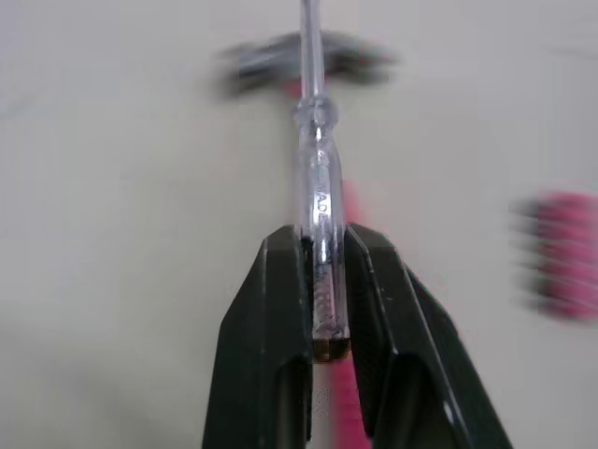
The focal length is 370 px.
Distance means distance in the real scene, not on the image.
Operator: Distance of the spot at (377, 407) relative to the spot at (238, 304)?
Robot: 0.030 meters
Operator: Distance to the spot at (559, 207) exceeds distance to the spot at (377, 407) by how much?
Robot: 0.092 meters
Operator: Is the spot at (539, 237) or is the spot at (373, 409) the farther one from the camera?
Robot: the spot at (539, 237)
Operator: depth from camera for the spot at (531, 206)
Robot: 0.159 meters
Operator: Depth estimate for the spot at (238, 304), please.
Robot: 0.066 meters
Operator: How far off is the spot at (280, 265) from whoever took this picture?
Robot: 0.071 meters
Operator: How far from the spot at (559, 207) is the spot at (280, 265)?
Robot: 0.143 meters
